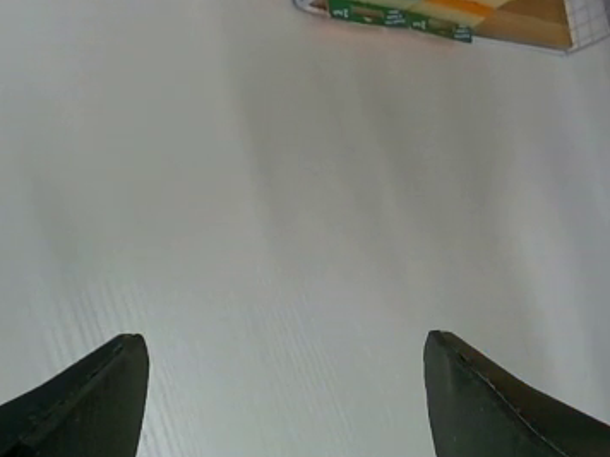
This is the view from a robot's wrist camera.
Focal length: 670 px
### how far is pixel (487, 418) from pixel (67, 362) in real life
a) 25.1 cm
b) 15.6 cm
a)

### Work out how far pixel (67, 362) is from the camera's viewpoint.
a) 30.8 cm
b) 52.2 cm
a)

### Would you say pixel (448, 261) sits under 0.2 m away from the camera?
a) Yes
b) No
b)

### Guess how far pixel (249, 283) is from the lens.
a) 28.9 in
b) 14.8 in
b)

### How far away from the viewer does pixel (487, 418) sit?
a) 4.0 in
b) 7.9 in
a)

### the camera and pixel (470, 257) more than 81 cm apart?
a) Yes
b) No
b)

